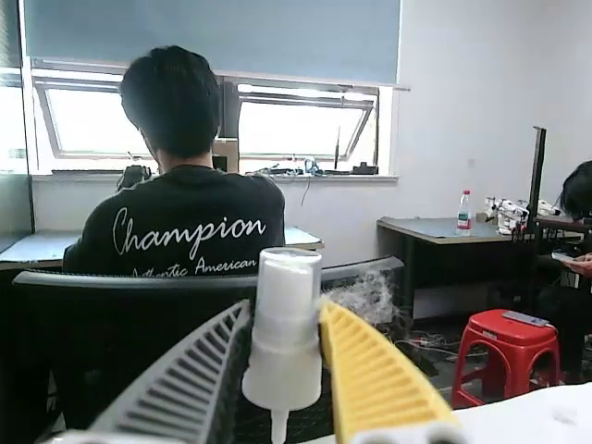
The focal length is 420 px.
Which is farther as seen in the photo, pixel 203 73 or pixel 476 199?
pixel 476 199

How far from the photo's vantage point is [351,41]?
2386mm

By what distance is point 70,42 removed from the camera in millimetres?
2004

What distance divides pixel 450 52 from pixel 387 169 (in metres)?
0.843

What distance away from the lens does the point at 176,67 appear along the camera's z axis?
0.817m

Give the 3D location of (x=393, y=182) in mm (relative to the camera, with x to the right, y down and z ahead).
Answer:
(623, -268, 2681)

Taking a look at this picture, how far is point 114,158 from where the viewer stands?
2218 millimetres

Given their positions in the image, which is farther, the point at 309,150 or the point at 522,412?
the point at 309,150

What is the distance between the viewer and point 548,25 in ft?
9.220

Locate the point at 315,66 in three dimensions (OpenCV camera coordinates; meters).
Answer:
(0.109, -0.887, 2.347)

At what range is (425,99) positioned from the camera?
266.0cm

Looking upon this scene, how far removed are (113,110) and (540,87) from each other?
2.723 meters

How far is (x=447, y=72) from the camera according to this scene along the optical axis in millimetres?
2674

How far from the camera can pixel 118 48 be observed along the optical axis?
6.769 feet

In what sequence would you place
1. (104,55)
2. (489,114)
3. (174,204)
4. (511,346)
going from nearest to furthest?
(174,204) → (511,346) → (104,55) → (489,114)

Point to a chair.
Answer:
(112, 306)

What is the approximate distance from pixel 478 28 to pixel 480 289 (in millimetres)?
1665

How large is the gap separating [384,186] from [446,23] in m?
1.080
